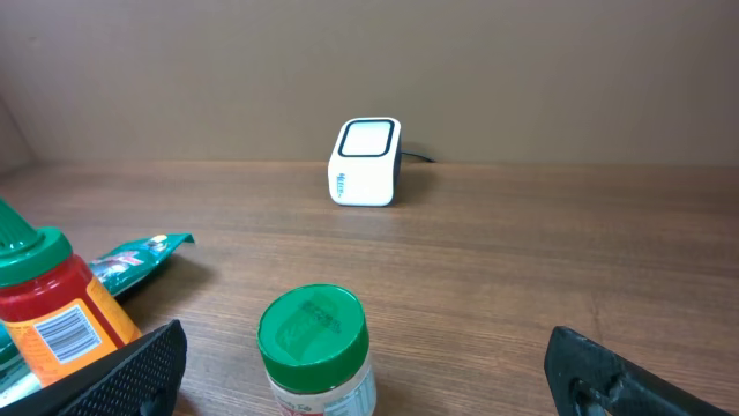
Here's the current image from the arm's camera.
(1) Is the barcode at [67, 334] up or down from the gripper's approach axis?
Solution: down
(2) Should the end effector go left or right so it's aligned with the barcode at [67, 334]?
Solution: left
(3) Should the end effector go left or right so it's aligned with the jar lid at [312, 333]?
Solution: left
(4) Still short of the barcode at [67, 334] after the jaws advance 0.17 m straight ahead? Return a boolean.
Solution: false
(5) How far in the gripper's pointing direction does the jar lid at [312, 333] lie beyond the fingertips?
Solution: approx. 3.7 in
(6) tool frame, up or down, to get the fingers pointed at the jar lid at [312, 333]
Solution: down
